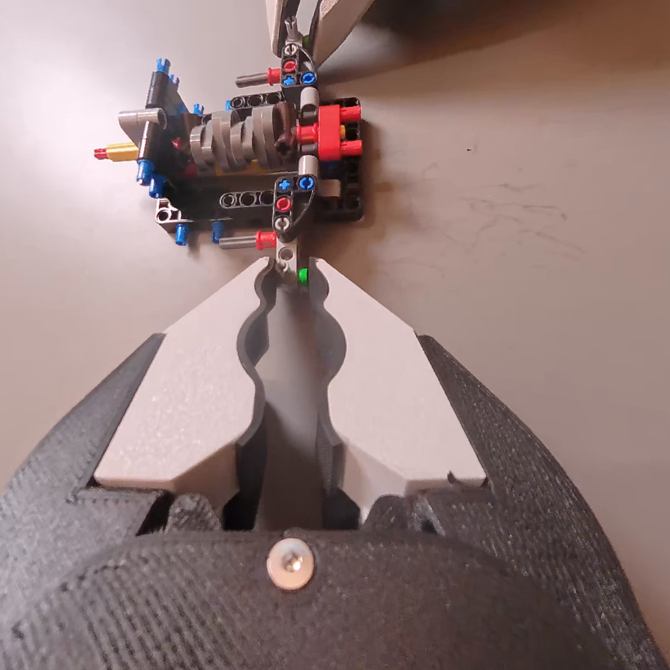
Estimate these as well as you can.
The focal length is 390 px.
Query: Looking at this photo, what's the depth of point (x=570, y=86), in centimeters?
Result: I'd estimate 16.8 cm.
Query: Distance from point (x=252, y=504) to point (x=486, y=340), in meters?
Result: Roughly 0.103 m in a straight line.
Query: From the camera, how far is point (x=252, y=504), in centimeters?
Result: The depth is 14.0 cm.
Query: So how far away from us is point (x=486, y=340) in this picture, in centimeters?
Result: Looks like 14.9 cm.
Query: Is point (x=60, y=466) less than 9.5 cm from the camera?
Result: Yes
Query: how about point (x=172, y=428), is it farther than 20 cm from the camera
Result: No
